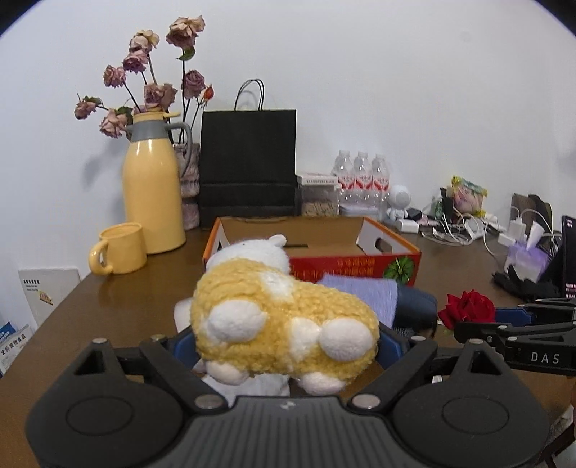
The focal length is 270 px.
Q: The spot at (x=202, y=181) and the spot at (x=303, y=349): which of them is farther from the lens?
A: the spot at (x=202, y=181)
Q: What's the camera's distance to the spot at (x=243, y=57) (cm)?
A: about 63.5 centimetres
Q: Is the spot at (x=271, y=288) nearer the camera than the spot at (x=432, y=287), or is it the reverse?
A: the spot at (x=271, y=288)
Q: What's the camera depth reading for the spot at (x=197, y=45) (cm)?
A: about 59.3 centimetres
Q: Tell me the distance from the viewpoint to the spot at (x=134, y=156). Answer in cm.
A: about 46.8 centimetres
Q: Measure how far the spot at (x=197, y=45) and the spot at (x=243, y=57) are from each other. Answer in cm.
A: about 16.0 centimetres
